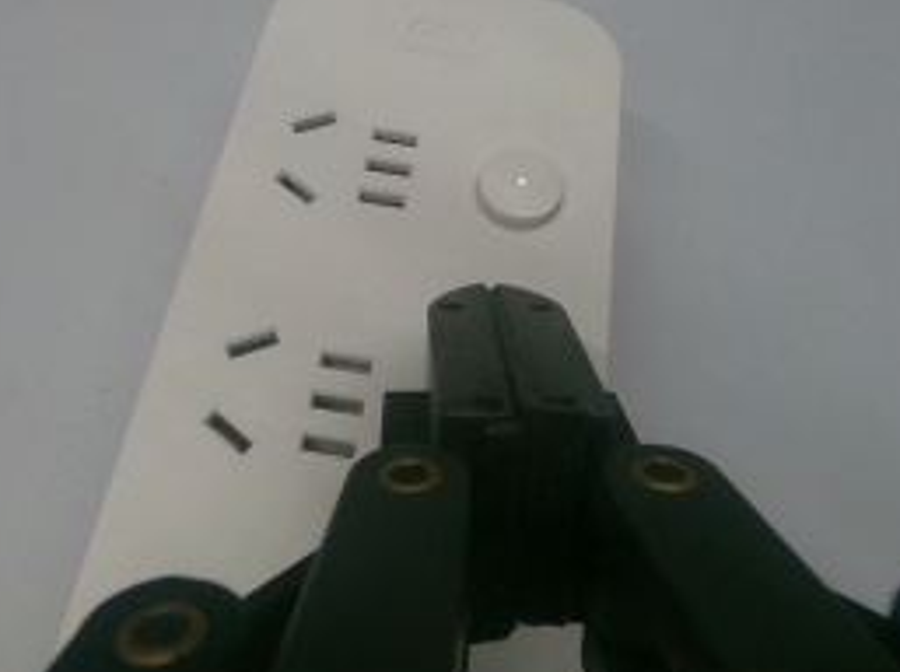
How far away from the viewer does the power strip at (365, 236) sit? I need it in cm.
Depth: 12.2 centimeters.
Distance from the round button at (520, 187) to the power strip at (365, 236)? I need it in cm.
Close to 2.7 centimeters.
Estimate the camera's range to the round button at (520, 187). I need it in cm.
Roughly 12.6 centimeters from the viewpoint.
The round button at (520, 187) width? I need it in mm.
Around 14 millimeters, I'd say.
